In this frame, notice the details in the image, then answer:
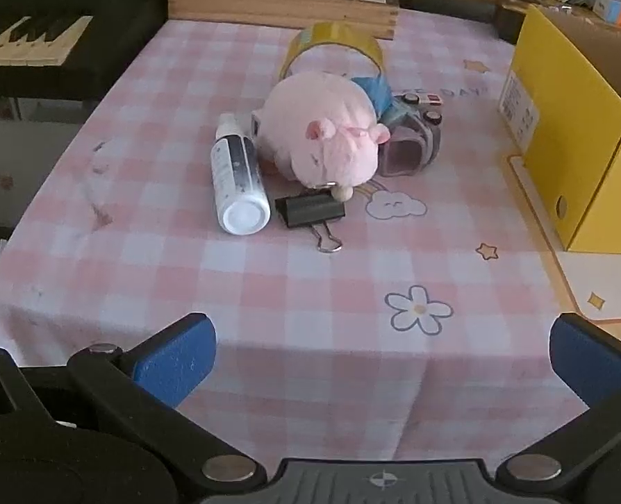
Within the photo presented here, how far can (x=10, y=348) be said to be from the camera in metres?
0.30

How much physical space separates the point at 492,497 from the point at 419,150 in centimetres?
34.4

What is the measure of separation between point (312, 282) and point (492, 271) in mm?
120

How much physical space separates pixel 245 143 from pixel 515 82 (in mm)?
271

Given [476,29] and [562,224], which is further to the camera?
[476,29]

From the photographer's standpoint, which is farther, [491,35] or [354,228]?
[491,35]

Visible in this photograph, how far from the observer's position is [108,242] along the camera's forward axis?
12.58 inches

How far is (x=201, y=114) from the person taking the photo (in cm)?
43.8

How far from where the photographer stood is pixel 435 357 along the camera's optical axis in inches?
11.13

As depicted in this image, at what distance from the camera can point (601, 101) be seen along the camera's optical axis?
0.30 m

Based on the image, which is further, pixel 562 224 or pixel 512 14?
pixel 512 14

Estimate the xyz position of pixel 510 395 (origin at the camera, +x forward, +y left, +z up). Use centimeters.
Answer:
(30.7, -12.4, -9.4)

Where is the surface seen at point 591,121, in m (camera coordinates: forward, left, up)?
(0.314, -0.193, 0.088)

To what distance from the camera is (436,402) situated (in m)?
0.31

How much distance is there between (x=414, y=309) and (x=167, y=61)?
37.4cm

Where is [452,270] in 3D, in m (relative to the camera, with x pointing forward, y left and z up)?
(0.329, -0.092, -0.013)

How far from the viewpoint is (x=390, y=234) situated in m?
0.35

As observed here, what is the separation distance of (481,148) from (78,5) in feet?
1.66

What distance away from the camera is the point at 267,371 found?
11.52 inches

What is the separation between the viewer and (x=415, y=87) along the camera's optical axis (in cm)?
51.2

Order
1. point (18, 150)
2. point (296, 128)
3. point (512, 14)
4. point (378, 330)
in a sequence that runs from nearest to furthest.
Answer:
point (378, 330) < point (296, 128) < point (512, 14) < point (18, 150)

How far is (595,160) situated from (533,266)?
8.6cm

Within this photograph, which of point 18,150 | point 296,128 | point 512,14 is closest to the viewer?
point 296,128
